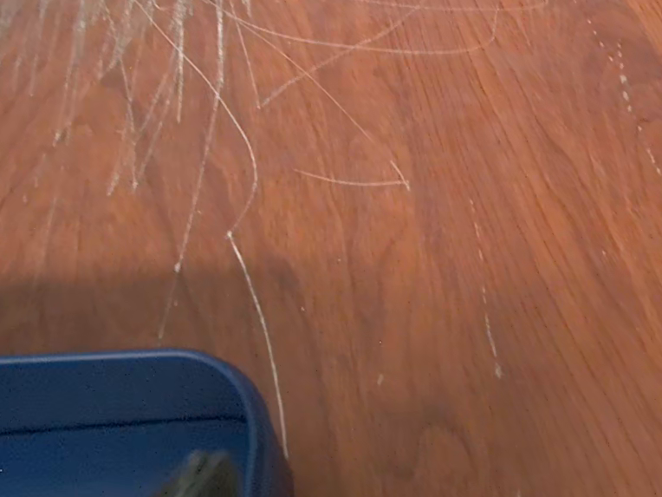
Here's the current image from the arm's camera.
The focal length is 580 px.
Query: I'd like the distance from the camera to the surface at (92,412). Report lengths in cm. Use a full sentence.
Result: The estimated depth of the surface at (92,412) from the camera is 18.6 cm.
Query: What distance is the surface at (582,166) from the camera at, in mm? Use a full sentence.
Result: The z-distance from the camera to the surface at (582,166) is 230 mm.
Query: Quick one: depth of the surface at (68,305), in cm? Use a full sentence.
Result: The camera sees the surface at (68,305) at a depth of 21.5 cm.
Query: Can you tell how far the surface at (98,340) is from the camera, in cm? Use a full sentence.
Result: From the lens, the surface at (98,340) is about 20.9 cm away.
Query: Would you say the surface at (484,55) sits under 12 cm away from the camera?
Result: no
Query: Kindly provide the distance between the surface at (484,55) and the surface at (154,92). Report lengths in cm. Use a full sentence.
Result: Taking depth into account, the surface at (484,55) and the surface at (154,92) are 14.0 cm apart.
